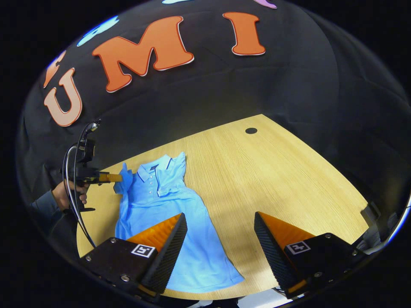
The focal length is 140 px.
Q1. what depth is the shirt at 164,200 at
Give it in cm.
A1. roughly 37.1 centimeters

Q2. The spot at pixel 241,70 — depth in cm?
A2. roughly 44.2 centimeters

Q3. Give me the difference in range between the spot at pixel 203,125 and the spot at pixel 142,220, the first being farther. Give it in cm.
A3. roughly 31.9 centimeters

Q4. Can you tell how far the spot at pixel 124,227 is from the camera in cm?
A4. roughly 30.9 centimeters

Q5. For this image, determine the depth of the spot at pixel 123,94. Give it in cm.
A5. roughly 41.4 centimeters

